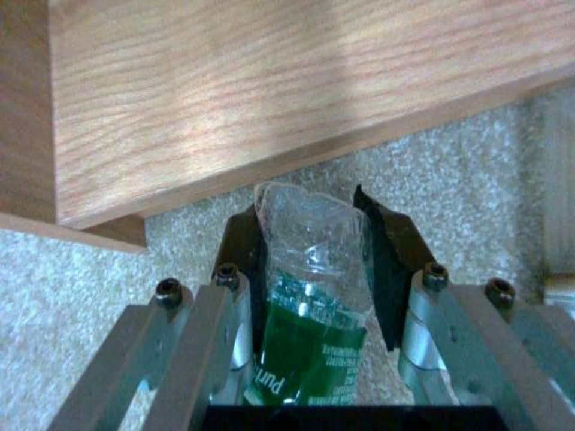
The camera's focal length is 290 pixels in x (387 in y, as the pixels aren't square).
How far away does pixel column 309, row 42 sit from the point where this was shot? 13.5 centimeters.
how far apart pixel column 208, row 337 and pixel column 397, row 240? 7.1 centimeters.
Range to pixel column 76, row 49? 14.5 centimeters.
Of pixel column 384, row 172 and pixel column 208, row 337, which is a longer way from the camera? Pixel column 384, row 172.
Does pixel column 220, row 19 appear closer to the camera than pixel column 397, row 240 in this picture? No.
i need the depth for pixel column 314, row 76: 13.3 centimeters.
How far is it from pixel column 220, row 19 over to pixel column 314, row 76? 5.2 centimeters.
